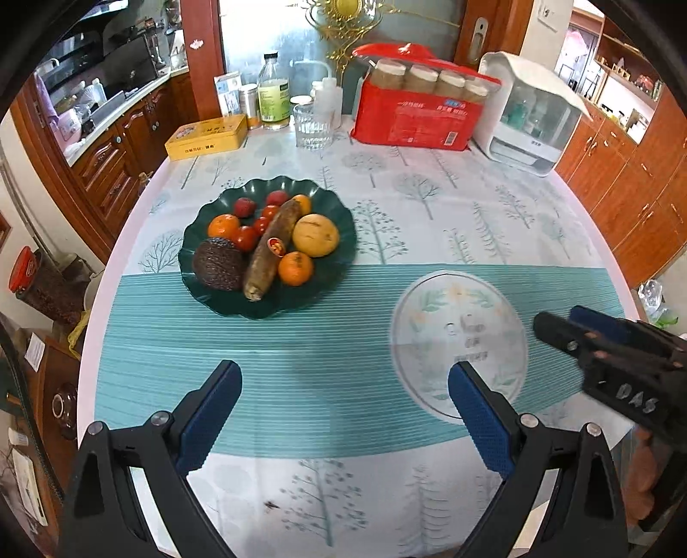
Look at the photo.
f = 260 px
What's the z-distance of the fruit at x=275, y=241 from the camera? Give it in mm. Roughly 304 millimetres.
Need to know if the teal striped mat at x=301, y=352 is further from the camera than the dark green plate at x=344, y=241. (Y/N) N
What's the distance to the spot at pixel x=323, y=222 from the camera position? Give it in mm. Depth: 303 millimetres.
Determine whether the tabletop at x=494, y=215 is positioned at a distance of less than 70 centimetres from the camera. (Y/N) Y
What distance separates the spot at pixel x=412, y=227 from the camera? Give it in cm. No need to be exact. Around 38 centimetres.
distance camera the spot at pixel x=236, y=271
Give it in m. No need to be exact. About 0.28 metres from the camera.
